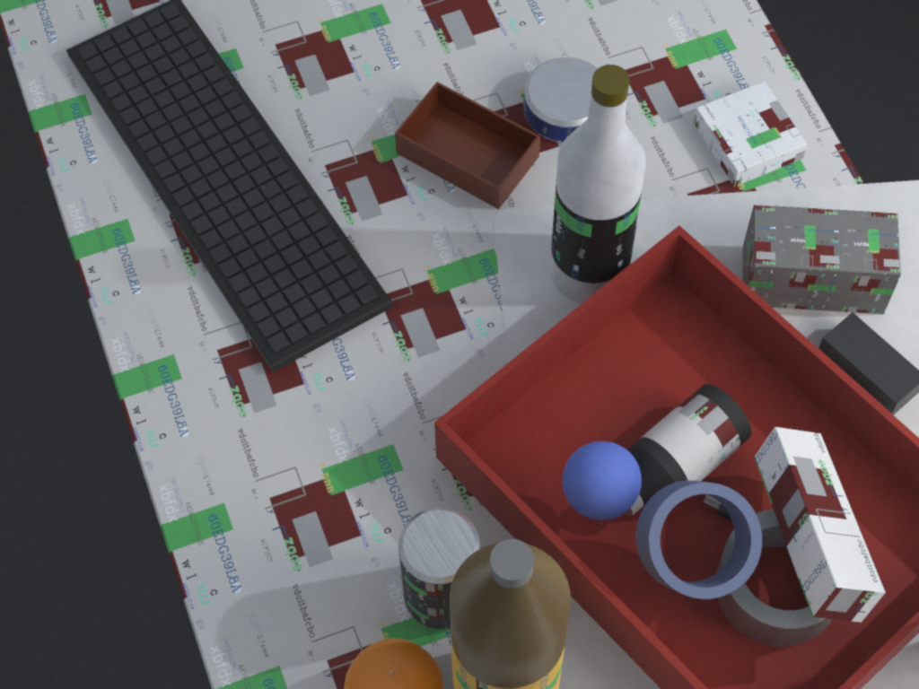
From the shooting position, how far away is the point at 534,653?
122.0cm

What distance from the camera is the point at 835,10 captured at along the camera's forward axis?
2.865 meters

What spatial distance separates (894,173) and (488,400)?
140.6 centimetres

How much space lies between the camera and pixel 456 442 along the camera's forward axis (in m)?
1.468

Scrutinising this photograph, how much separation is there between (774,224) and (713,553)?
309mm

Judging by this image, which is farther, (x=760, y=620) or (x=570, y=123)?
(x=570, y=123)

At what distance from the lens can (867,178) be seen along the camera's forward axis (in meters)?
2.706

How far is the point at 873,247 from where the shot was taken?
5.104 feet

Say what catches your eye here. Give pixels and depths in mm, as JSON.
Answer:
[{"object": "bottle", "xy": [597, 192], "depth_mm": 1450}]

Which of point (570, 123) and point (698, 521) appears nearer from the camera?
point (698, 521)

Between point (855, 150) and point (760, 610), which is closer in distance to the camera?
point (760, 610)

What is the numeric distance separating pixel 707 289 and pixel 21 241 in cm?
141.9

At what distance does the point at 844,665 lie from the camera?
1.447 metres

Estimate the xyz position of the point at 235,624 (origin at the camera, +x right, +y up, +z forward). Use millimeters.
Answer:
(-193, -242, 1472)

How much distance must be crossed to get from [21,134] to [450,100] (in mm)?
1270

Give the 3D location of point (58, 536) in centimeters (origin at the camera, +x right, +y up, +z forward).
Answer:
(-57.2, -27.5, 243.4)

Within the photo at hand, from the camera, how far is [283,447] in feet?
5.088

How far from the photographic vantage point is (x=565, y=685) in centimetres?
144.4
